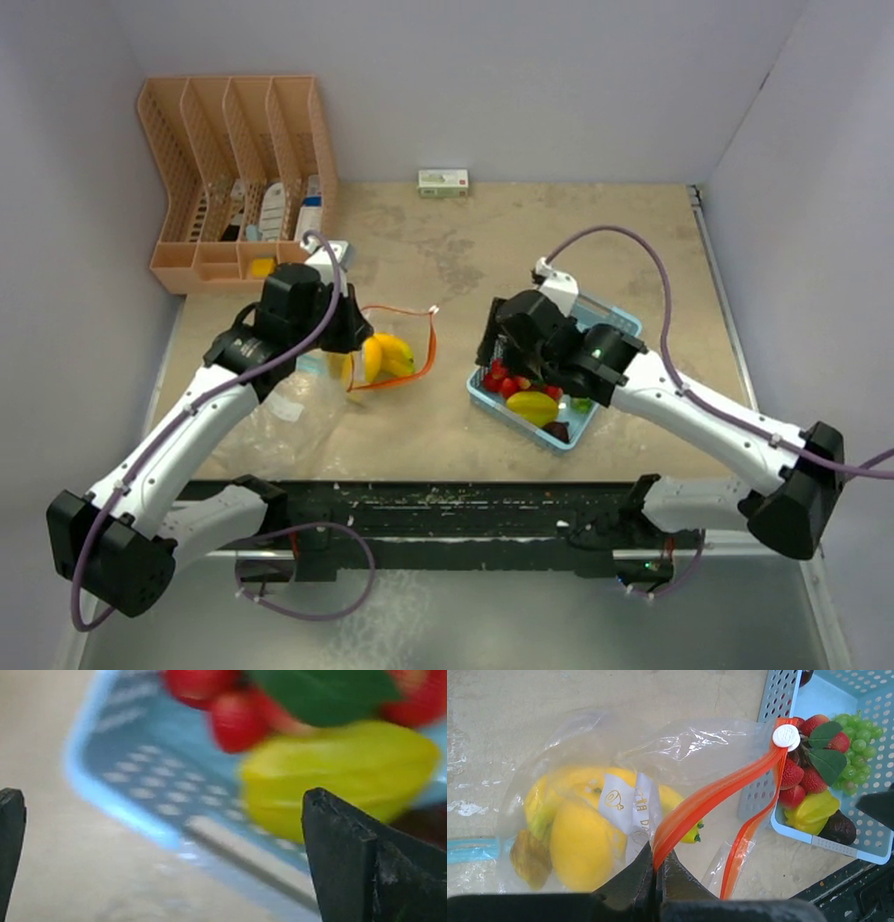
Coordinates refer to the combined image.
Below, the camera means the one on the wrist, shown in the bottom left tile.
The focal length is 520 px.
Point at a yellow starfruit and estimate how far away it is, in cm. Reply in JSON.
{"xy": [336, 772], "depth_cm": 23.8}
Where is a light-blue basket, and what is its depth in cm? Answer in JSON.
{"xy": [132, 707], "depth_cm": 27.5}
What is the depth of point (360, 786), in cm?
23.7
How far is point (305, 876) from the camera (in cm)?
25.0
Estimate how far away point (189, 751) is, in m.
0.306
